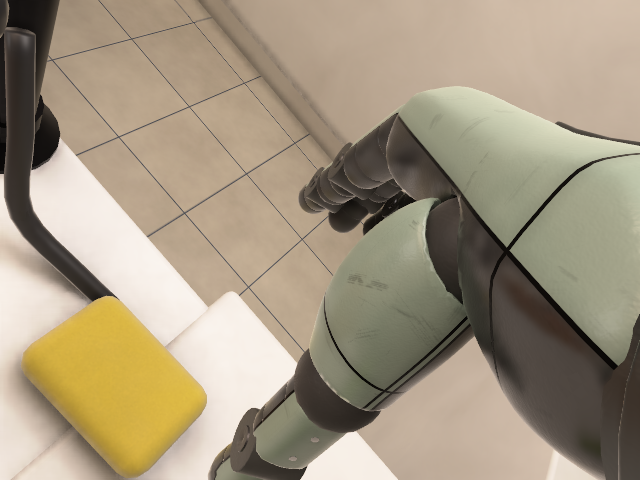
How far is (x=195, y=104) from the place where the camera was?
1.70m

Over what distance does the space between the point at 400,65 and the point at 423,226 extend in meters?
1.68

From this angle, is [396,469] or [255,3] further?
[255,3]

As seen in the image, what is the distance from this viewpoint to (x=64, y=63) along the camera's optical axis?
4.851ft

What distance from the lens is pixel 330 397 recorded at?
0.11 metres

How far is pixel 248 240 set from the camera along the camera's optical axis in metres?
1.58

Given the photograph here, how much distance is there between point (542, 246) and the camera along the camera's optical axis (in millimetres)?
66

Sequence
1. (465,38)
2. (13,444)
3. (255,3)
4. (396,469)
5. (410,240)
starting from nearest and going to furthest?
(410,240)
(13,444)
(396,469)
(465,38)
(255,3)

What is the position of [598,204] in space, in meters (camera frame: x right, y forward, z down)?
(0.036, 0.064, -0.005)

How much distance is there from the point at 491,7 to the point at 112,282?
4.584 feet

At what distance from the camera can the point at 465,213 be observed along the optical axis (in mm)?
83

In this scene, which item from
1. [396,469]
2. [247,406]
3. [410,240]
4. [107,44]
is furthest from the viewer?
[107,44]

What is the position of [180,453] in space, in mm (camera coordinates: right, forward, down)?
(-108, 378, 166)

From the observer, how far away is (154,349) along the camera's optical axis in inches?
14.41

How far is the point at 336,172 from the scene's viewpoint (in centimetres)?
17.4

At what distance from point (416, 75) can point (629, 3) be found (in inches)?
24.01

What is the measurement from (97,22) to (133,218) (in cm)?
72.8

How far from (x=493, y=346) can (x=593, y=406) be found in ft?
0.06

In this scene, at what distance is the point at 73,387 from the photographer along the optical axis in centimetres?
32.7

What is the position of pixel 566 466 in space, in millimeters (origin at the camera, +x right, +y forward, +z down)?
(358, 707, 329)

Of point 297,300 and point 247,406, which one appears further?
point 297,300

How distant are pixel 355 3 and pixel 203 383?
1.53 meters

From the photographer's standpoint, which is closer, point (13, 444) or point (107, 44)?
point (13, 444)
